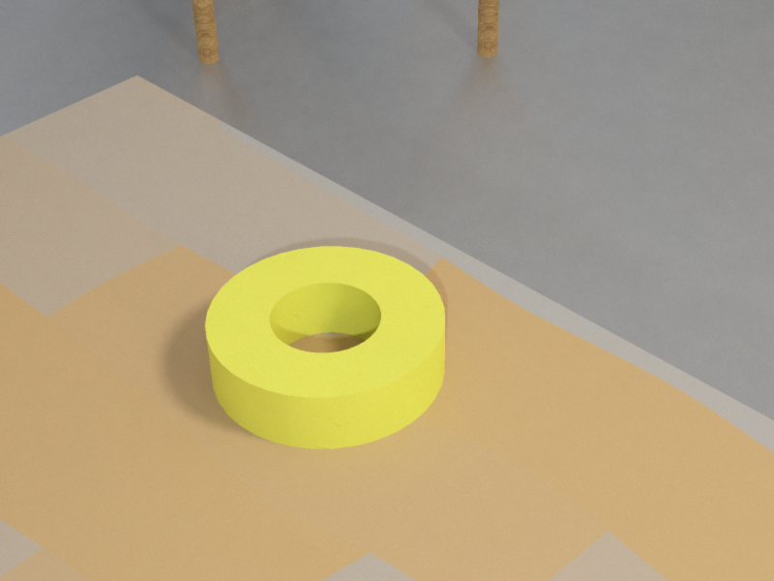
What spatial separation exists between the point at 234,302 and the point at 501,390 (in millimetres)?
81

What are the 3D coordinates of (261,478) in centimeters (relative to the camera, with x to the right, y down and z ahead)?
(-3.4, 5.0, 36.2)

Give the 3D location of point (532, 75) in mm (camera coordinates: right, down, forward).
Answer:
(193, -286, 1792)

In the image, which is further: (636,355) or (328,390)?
(636,355)

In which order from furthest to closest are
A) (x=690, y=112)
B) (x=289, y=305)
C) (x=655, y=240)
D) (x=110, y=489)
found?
(x=690, y=112) → (x=655, y=240) → (x=289, y=305) → (x=110, y=489)

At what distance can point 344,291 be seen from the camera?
0.400m

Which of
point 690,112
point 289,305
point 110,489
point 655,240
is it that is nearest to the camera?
point 110,489

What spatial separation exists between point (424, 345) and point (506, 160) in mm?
1271

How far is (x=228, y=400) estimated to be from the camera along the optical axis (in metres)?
0.377

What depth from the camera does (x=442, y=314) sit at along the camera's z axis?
386mm

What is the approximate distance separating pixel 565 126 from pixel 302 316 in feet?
4.344

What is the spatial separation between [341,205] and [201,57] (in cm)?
141.5

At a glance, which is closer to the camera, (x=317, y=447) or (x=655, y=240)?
(x=317, y=447)

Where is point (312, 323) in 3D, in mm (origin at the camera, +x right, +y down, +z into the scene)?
(-23, 10, 407)

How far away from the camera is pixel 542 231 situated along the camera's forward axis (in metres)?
1.509

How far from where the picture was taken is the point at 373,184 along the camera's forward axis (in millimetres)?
1591

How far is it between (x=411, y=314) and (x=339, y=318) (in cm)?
3.0

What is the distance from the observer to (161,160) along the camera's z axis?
0.489m

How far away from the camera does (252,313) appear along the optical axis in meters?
0.388

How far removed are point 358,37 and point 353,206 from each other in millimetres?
1459

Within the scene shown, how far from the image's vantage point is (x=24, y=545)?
34.5 cm

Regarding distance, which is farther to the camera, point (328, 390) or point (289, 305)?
point (289, 305)

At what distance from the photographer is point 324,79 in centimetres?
179.2
